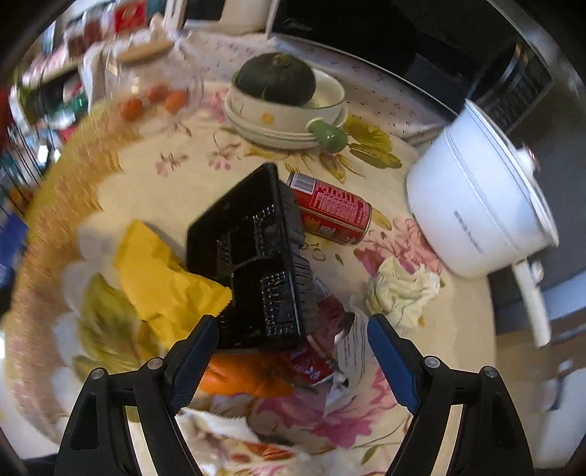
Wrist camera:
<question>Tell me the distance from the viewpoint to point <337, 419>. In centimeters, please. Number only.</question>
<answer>16.7</answer>
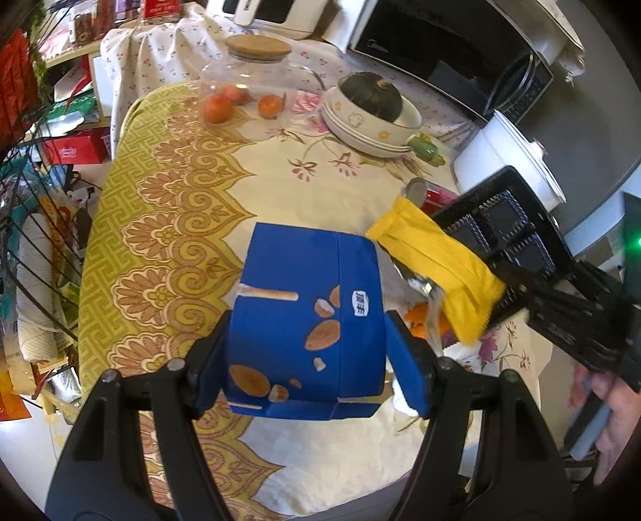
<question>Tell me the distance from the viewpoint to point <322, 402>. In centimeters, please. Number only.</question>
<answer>8.3</answer>
